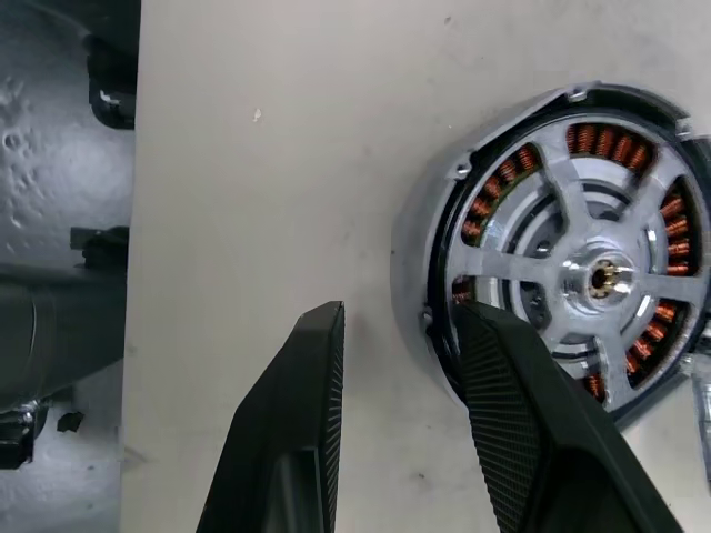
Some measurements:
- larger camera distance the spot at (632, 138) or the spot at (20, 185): the spot at (20, 185)
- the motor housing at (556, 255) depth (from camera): 102 mm
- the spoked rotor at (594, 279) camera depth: 106 mm
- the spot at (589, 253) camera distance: 103 mm
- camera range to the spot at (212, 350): 116 mm
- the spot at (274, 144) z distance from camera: 112 mm
